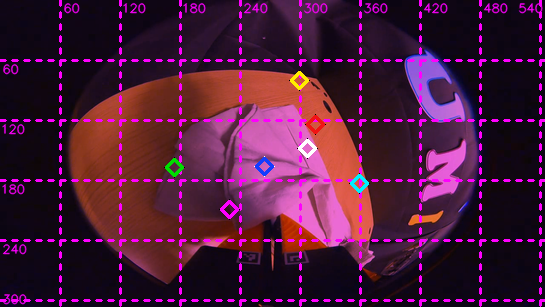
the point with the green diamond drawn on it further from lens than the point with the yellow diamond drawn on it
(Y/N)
N
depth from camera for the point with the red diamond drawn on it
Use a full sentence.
The point with the red diamond drawn on it is at a depth of 28.9 centimetres.
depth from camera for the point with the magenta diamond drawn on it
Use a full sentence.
Along the camera's viewing axis, the point with the magenta diamond drawn on it is 11.0 centimetres out.
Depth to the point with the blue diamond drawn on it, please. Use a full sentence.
In this image, the depth of the point with the blue diamond drawn on it is roughly 13.8 centimetres.
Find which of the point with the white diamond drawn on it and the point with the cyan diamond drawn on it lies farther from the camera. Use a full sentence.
Checking the point with the white diamond drawn on it against the point with the cyan diamond drawn on it, the farther from the camera turns out to be the point with the cyan diamond drawn on it.
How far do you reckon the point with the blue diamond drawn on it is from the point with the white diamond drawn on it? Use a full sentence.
In the real scene, the point with the blue diamond drawn on it and the point with the white diamond drawn on it are separated by 10.7 centimetres, point to point.
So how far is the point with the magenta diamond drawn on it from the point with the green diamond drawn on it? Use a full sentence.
The point with the green diamond drawn on it lies at a distance from the point with the magenta diamond drawn on it of about 6.4 centimetres.
